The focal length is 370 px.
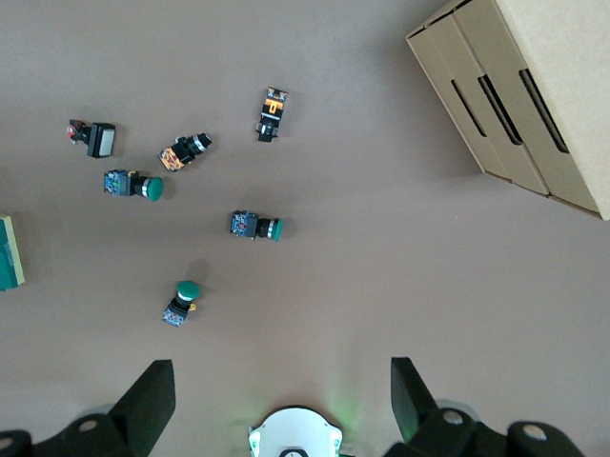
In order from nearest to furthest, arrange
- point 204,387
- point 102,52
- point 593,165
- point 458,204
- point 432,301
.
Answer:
1. point 593,165
2. point 102,52
3. point 458,204
4. point 432,301
5. point 204,387

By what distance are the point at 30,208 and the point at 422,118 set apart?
0.638 m

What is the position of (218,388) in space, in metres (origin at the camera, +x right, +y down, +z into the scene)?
(-0.173, 0.311, 0.717)

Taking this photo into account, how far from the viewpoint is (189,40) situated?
1.691ft

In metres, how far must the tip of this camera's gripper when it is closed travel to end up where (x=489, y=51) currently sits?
0.341

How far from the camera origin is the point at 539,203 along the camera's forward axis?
23.68 inches

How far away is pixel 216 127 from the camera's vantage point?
21.83 inches

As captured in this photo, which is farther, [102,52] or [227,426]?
[227,426]

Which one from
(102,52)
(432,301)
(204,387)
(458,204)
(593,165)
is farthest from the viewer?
(204,387)

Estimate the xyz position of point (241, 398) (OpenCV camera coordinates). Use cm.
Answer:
(-13.0, 33.3, 72.5)

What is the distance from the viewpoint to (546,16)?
289 millimetres

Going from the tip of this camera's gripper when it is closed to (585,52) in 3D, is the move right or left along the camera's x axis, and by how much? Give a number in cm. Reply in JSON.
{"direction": "right", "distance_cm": 23.8}

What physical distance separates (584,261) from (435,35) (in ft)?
1.596

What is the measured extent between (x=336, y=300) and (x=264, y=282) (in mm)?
132

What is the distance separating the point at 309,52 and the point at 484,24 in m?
0.263

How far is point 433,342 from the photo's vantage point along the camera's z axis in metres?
0.688

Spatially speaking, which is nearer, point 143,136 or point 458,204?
point 143,136

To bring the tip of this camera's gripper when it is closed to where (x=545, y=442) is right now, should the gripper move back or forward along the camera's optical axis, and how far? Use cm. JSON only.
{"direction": "back", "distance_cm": 7.3}

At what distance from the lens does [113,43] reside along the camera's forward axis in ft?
1.689

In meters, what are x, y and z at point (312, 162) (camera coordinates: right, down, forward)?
(0.008, -0.105, 0.574)

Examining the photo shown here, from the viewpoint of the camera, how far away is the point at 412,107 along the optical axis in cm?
54.9

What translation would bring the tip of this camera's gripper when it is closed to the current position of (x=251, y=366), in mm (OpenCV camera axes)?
(-96, 199, 536)

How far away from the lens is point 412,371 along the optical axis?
0.133m

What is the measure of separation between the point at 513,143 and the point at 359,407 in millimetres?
572

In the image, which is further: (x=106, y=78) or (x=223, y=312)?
(x=223, y=312)

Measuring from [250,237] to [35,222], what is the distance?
1.168ft

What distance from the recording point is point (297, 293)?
25.61 inches
